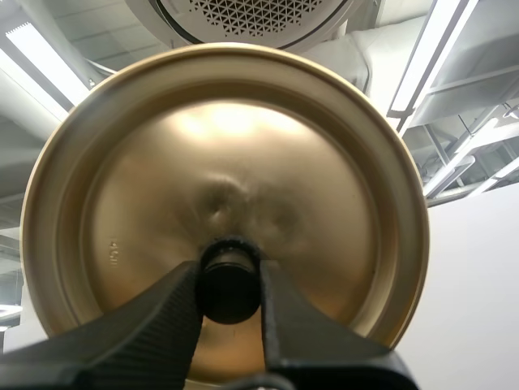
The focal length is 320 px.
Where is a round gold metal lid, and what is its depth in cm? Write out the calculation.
Position in the image: (208, 142)
Opposite edges: (30, 185), (422, 198)
Apparent span = √((422 - 30)² + (198 - 185)²) = 392 px
True span ≈ 16.9 cm
Distance from the camera = focal length × true span / apparent span = 320 × 16.9 / 392 = 13.8 cm
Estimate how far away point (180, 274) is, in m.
0.11
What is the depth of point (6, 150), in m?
2.16
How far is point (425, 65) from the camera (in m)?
1.90
